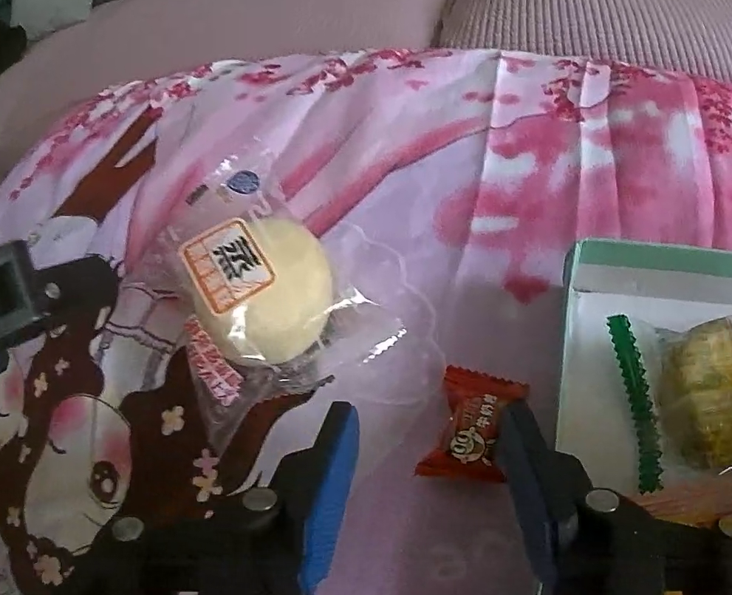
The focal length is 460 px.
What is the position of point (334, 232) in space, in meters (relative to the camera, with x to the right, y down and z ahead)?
(-0.015, -0.029, 0.204)

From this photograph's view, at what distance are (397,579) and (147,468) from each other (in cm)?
11.1

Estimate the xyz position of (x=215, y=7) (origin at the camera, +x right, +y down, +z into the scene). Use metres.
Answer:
(-0.198, -0.352, 0.458)

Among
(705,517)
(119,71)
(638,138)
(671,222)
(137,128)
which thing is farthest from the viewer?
(119,71)

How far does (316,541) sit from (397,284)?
12.3 cm

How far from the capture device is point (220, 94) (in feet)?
0.96

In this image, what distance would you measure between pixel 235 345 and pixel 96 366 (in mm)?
108

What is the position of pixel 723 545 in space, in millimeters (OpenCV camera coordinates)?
(60, 44, 52)

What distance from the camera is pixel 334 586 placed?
12.9 centimetres

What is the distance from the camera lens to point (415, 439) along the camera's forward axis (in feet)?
0.49

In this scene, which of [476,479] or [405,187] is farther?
[405,187]

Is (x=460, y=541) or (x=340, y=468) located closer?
(x=340, y=468)

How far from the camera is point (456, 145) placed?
0.21 meters

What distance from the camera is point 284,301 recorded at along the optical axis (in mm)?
155

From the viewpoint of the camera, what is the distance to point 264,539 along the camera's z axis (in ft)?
0.22

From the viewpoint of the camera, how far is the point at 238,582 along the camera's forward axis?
0.06 metres

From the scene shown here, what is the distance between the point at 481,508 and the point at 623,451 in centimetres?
5.0

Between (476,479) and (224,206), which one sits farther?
(224,206)

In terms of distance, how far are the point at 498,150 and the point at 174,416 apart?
0.19 metres

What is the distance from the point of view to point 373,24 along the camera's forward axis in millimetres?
362

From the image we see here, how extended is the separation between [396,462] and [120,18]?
2.684 feet

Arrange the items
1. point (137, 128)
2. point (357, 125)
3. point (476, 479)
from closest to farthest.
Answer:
point (476, 479) → point (357, 125) → point (137, 128)

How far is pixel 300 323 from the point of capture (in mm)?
157
